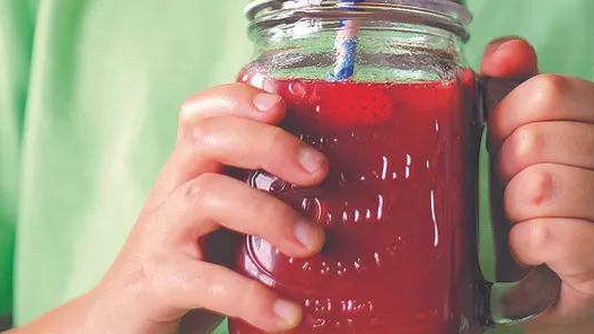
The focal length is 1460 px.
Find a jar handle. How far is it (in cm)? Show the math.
Position in the image: (512, 274)
Endpoints: (489, 78), (518, 322)
Size in the image = √((518 − 489)² + (322 − 78)²) = 246 px
Real size ≈ 8.1 cm
Depth = focal length × real size / size in the image = 1460 × 8.1 / 246 = 48.1 cm
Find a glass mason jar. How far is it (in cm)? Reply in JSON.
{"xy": [375, 178], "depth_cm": 45.6}
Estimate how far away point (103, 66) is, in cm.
58.4
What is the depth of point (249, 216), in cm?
44.5
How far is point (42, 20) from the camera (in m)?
0.576
